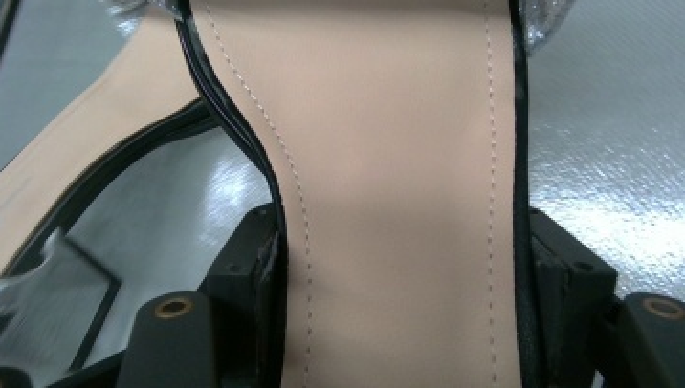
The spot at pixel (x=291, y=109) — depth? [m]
0.083 m
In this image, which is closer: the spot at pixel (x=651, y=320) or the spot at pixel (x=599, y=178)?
the spot at pixel (x=651, y=320)
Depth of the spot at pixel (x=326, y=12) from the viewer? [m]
0.086 m
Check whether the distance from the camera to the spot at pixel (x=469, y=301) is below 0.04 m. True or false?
false
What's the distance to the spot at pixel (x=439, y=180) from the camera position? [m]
0.079 m
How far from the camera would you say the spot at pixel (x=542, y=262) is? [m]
0.074 m
